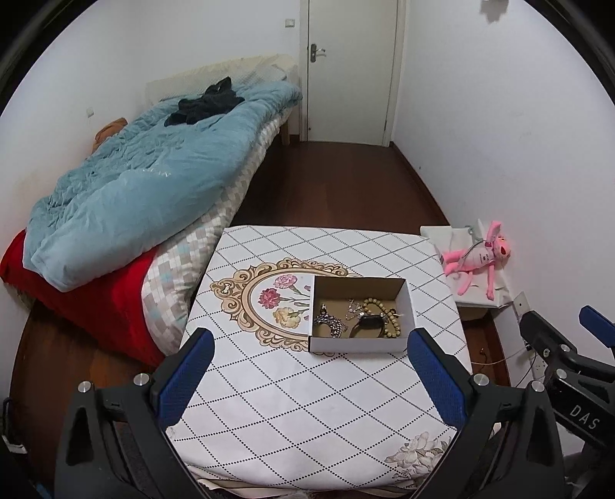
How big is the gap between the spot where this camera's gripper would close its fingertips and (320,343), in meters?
0.253

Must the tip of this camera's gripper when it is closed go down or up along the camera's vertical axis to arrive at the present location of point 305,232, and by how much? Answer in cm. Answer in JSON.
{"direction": "up", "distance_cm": 10.9}

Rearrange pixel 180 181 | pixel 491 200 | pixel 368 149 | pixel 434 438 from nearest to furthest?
1. pixel 434 438
2. pixel 180 181
3. pixel 491 200
4. pixel 368 149

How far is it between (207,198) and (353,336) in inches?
20.30

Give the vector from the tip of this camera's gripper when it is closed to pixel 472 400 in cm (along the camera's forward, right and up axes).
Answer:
(-7.4, 5.7, -1.4)

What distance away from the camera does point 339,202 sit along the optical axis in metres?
1.477

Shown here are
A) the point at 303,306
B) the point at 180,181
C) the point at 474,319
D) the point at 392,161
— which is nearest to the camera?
the point at 303,306

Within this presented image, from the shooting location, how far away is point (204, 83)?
157.8 cm

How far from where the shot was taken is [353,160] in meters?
1.934

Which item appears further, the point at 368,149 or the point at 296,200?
the point at 368,149

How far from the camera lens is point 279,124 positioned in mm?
1375

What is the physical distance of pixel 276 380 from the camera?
0.358m

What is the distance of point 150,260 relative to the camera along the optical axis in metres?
0.465

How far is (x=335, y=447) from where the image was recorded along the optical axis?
0.282 m

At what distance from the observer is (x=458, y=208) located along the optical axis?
1.125 meters

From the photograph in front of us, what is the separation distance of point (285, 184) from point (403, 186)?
909 mm

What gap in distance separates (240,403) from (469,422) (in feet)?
1.233

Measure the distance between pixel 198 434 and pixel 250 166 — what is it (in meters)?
0.926

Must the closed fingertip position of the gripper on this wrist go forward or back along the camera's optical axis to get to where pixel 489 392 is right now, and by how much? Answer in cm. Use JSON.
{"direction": "back", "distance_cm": 7.6}

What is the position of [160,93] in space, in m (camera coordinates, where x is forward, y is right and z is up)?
(1.595, -1.533, 1.729)

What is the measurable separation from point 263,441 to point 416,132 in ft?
6.812

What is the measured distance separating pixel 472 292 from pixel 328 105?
6.732 feet

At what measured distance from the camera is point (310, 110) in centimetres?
197.2

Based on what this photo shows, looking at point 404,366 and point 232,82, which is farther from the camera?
point 232,82

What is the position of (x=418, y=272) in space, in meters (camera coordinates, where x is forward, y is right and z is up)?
(0.521, 0.259, -0.029)

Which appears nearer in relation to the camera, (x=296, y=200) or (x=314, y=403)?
(x=314, y=403)

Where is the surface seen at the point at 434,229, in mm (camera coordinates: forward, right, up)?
(989, 583, 147)
